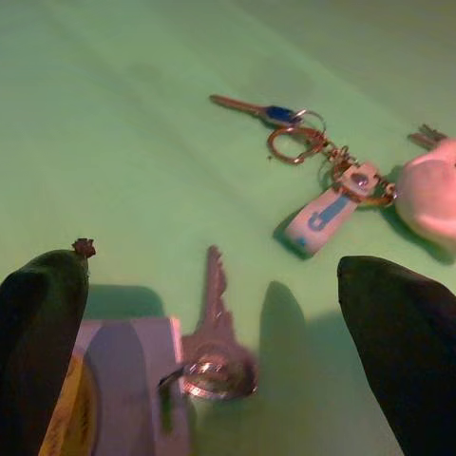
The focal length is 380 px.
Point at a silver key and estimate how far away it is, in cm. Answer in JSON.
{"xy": [223, 370], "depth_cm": 11.6}
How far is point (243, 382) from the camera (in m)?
0.115
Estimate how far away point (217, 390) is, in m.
0.113
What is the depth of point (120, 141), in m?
0.172
